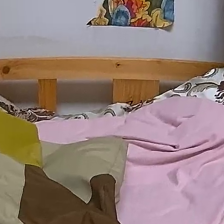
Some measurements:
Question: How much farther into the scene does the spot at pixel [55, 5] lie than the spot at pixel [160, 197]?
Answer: The spot at pixel [55, 5] is farther by 37.3 cm.

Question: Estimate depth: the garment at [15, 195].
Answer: Depth: 32.4 cm.

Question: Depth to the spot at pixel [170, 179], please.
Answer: I'd estimate 50.4 cm.

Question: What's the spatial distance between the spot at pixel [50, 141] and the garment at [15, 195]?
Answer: ~30.4 cm

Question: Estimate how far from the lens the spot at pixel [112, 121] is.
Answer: Somewhere near 71.2 cm.

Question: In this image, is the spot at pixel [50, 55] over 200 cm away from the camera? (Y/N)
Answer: N

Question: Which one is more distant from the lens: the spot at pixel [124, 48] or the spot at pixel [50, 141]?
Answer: The spot at pixel [124, 48] lies farther out.

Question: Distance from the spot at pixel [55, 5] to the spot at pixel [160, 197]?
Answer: 60.6 cm

